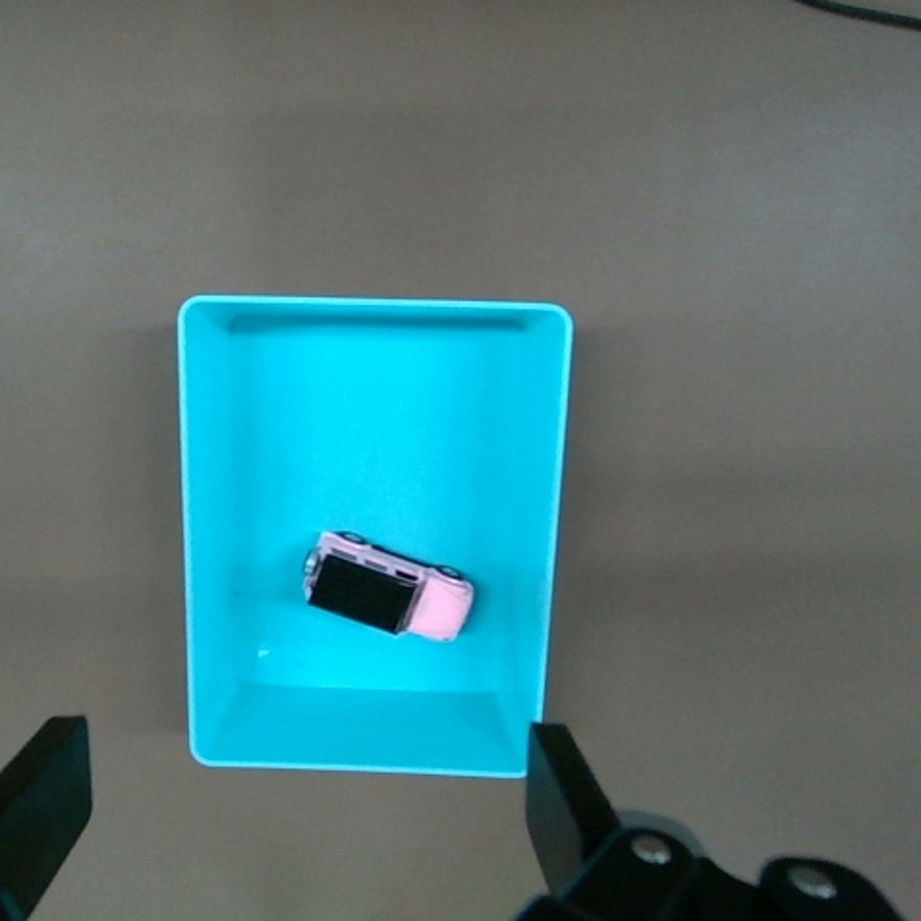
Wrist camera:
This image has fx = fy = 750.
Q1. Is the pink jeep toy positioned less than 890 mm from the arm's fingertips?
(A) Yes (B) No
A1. A

